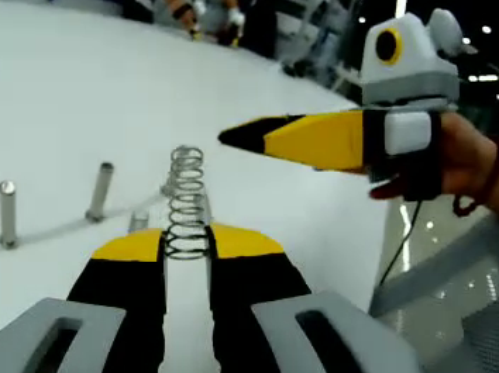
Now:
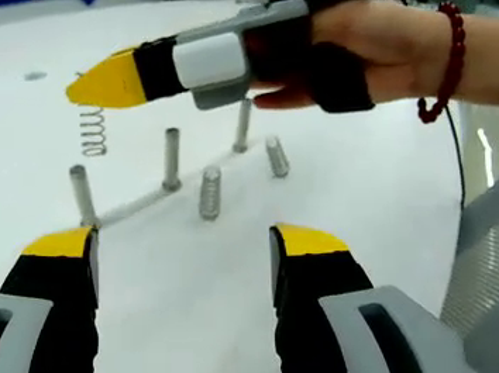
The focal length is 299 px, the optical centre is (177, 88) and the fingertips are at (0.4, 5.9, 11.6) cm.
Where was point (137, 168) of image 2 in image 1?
[64, 194]
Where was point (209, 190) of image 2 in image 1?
[136, 229]
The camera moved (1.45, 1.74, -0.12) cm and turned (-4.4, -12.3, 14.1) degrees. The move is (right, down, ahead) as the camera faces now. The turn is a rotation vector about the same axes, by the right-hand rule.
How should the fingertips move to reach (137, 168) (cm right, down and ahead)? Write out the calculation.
Match in image 1: (64, 194)
Lens distortion: too large to triangulate
Estimated depth: about 27.8 cm
Right of the camera: about -3.9 cm
Down from the camera: about 7.6 cm
Offset = (right, down, depth) - fingertips = (-3.9, 7.6, 27.8) - (0.4, 5.9, 11.6) = (-4.3, 1.7, 16.2) cm
If I closed now, would that point be between the fingertips? no
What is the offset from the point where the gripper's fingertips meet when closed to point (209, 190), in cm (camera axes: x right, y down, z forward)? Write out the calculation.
Match in image 1: (136, 229)
Lens distortion: too large to triangulate
Estimated depth: about 23.8 cm
Right of the camera: about 2.6 cm
Down from the camera: about 8.5 cm
Offset = (right, down, depth) - fingertips = (2.6, 8.5, 23.8) - (0.4, 5.9, 11.6) = (2.2, 2.6, 12.2) cm
If I closed now, would that point be between the fingertips? no
